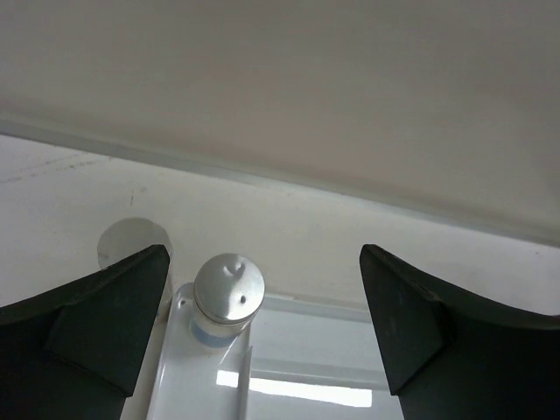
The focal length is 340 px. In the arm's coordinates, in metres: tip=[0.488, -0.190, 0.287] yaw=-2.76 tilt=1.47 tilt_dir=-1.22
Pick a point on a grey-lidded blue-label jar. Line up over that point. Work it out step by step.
Grey-lidded blue-label jar: pixel (229, 289)
Spot straight below the gripper: (204, 364)
Offset right in the picture ≈ 0.004 m
Offset up in the picture ≈ 0.033 m
Picture right, in the arm's axes = (cos(yaw), sin(yaw)) = (cos(-2.76), sin(-2.76)) = (-0.928, -0.372)
Picture up, in the arm's axes = (-sin(yaw), cos(yaw)) = (0.372, -0.928)
Move = offset right × picture right + offset up × picture up = 0.004 × (-0.928, -0.372) + 0.033 × (0.372, -0.928) = (0.009, -0.032) m
Target = tip + move = (0.488, -0.190) + (0.009, -0.032) = (0.497, -0.222) m
Distance to move = √(0.009² + (-0.032)²) = 0.033 m
Lined up before the move (within 0.02 m)? 0.033 ≥ 0.02, so no
